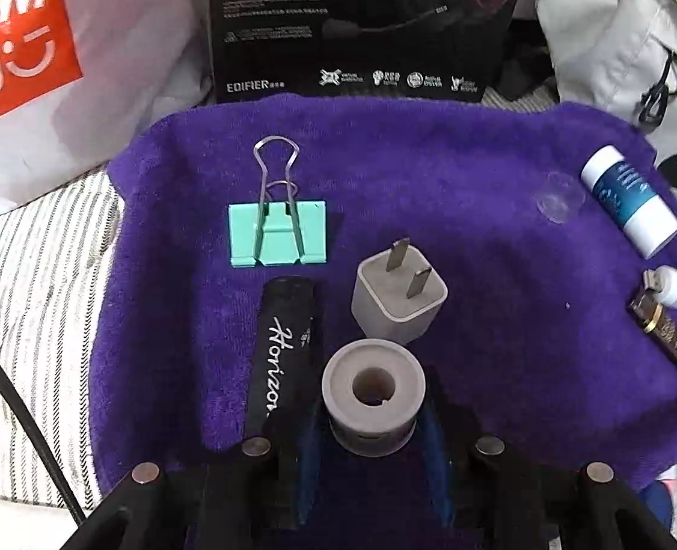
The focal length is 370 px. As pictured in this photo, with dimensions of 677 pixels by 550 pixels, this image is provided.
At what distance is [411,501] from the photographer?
0.360ft

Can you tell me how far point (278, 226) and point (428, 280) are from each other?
0.07 meters

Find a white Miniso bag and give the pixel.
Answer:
[17, 45]

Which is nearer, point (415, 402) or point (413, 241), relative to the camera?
point (415, 402)

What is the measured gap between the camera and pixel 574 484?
0.06 meters

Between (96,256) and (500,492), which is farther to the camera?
(96,256)

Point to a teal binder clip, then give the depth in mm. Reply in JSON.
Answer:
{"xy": [278, 232], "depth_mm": 154}

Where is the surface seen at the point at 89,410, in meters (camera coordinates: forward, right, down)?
(0.091, -0.079, 0.041)

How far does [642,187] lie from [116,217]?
0.32 metres

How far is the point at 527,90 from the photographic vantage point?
28.5 cm

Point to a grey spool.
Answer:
(374,397)

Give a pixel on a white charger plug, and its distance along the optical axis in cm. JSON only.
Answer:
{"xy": [398, 307], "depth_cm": 12.1}

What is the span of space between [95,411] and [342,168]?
16.2 cm

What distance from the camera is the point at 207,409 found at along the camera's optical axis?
0.12 metres

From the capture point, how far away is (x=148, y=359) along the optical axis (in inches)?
4.49

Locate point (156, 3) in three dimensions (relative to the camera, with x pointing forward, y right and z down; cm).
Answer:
(14.1, -10.3, -14.6)

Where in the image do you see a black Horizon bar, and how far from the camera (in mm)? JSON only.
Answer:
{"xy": [281, 352], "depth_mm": 127}

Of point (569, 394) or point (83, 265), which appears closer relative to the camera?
point (569, 394)

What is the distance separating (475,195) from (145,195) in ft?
0.55

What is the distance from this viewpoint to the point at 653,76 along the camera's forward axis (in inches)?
6.39

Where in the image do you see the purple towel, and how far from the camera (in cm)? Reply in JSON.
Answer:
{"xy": [468, 178], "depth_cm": 20.1}

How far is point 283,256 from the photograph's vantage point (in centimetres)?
15.6

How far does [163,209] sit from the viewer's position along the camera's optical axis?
0.15 meters
